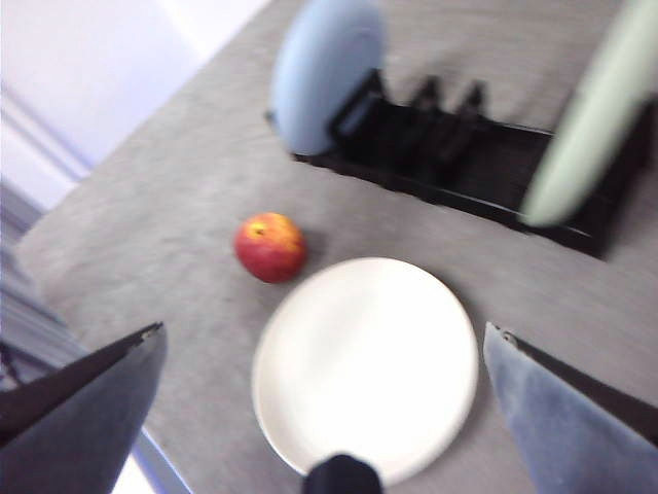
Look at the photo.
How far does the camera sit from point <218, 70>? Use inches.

About 35.0in.

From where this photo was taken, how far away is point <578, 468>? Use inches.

About 3.1in.

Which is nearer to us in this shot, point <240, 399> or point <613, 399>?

Point <613, 399>.

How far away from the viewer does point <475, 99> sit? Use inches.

About 18.8in.

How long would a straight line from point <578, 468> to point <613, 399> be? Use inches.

About 0.5in.

